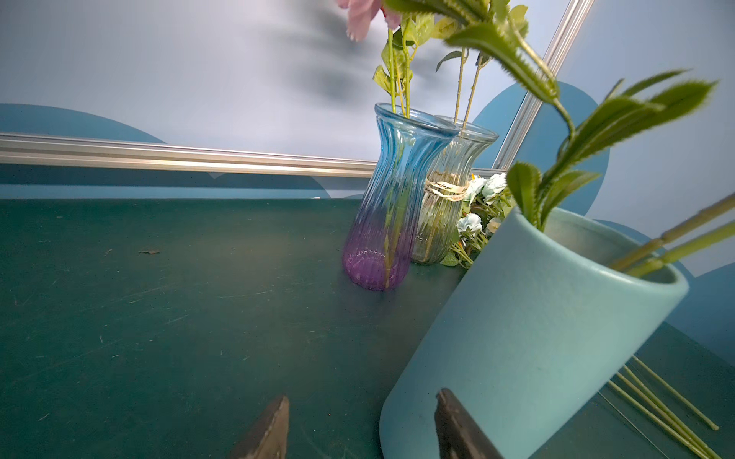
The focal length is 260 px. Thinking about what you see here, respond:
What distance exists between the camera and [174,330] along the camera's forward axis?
0.26 meters

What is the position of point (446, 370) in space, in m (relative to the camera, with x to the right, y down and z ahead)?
(0.048, 0.066, 0.146)

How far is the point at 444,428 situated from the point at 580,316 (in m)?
0.07

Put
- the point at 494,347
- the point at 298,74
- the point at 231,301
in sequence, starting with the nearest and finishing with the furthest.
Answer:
the point at 494,347
the point at 231,301
the point at 298,74

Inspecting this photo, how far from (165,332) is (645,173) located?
83.6cm

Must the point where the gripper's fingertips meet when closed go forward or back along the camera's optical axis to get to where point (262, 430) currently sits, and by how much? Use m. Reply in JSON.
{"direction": "back", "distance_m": 0.023}

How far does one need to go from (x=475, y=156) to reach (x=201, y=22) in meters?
0.43

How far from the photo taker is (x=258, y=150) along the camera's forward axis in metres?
0.49

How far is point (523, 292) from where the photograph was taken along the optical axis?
0.11 m

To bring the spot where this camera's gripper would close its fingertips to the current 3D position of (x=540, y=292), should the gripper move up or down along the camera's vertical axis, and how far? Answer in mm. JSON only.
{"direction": "up", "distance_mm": 33}

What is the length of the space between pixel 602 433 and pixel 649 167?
20.15 inches

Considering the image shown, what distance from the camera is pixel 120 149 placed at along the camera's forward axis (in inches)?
14.54

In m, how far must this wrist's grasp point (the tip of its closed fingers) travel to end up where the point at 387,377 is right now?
0.20

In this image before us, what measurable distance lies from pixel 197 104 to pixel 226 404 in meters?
0.42

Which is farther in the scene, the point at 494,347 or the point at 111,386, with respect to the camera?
the point at 111,386

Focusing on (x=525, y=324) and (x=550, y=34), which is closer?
(x=525, y=324)

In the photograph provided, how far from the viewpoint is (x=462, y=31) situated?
0.10m

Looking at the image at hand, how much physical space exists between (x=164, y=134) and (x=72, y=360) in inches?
13.16

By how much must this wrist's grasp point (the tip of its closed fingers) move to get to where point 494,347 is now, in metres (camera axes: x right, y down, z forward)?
(0.063, -0.005, 0.027)

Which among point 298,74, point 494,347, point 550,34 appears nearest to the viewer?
point 494,347

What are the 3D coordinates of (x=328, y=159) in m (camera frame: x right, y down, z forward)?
(-0.071, -0.168, 0.532)

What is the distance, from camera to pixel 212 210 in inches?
17.07

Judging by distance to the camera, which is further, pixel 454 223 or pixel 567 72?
pixel 567 72

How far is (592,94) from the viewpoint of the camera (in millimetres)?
568

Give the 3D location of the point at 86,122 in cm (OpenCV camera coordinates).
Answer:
(-40.2, -16.9, 37.3)

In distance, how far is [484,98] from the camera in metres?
0.62

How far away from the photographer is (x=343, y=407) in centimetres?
24.1
